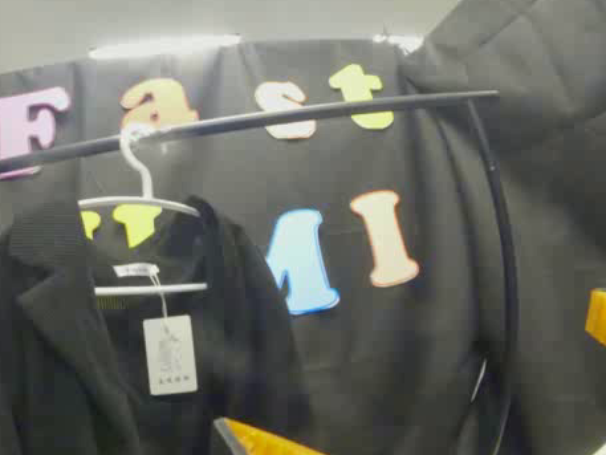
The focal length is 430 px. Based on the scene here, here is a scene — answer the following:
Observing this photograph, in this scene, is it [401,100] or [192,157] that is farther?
[192,157]

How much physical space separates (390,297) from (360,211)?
10.80 inches

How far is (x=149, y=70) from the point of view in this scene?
1.23 meters

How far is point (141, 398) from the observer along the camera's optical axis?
15.75 inches

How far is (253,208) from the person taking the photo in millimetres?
1156

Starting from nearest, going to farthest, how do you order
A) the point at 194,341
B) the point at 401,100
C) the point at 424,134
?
the point at 194,341, the point at 401,100, the point at 424,134

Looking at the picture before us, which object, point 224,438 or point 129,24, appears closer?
point 224,438

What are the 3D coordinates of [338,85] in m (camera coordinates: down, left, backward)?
(-0.510, -0.155, -1.349)

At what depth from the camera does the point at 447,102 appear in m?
0.55

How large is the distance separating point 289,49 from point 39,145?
3.067 ft

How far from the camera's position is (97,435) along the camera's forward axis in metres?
0.28

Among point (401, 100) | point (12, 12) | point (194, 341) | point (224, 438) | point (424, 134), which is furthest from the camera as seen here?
point (12, 12)

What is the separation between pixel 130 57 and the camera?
1.23 metres

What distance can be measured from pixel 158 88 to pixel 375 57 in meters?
0.79

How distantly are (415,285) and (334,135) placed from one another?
1.752 ft

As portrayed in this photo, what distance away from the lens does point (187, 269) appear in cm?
44.6

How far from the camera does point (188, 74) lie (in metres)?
1.26

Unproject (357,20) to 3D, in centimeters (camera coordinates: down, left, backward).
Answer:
(-145.5, -50.9, -250.2)

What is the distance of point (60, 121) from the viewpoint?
110.6cm

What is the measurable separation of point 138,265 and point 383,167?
0.97 metres

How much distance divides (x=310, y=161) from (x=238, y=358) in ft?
2.93

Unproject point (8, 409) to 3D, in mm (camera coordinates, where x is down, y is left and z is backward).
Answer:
(160, 197, -229)

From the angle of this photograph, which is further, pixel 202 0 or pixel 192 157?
pixel 202 0
